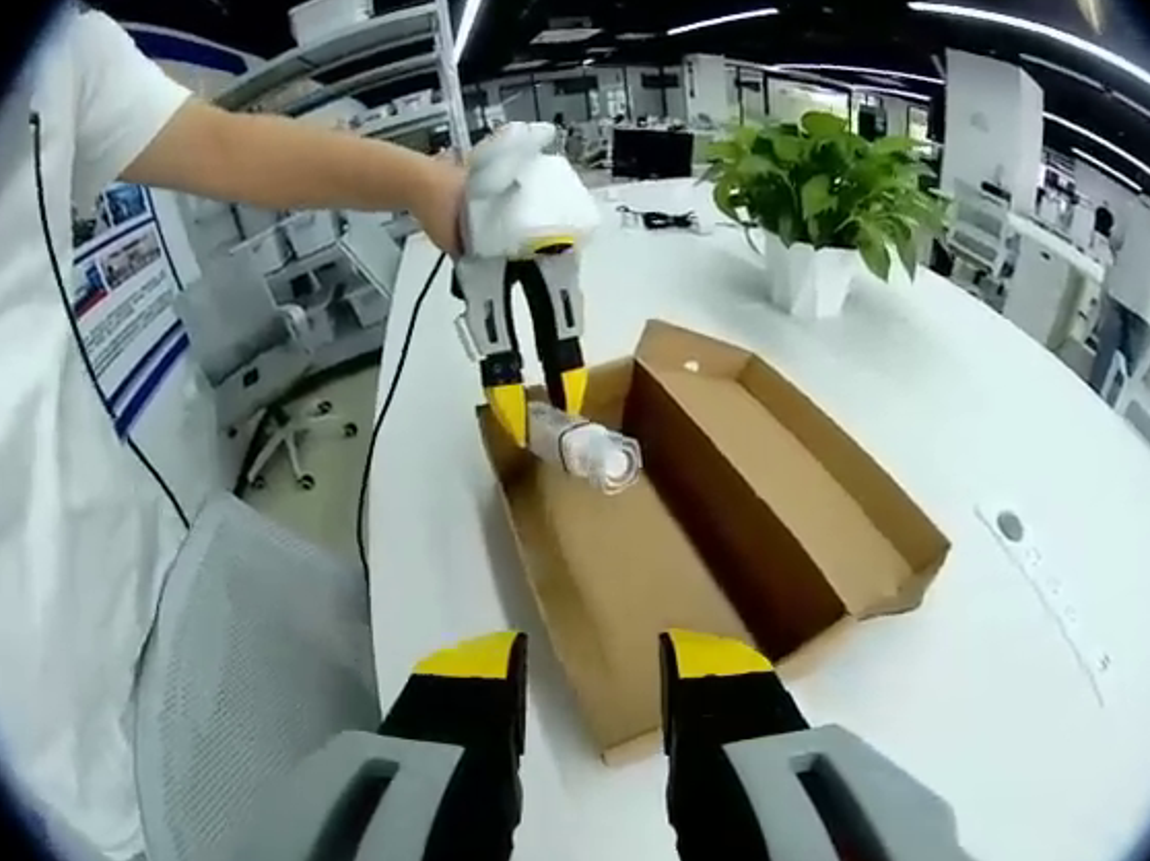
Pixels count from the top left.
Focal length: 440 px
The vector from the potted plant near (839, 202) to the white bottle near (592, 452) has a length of 49.8 centimeters.
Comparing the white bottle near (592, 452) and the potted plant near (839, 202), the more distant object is the potted plant.
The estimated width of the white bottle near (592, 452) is 3.0 centimeters.
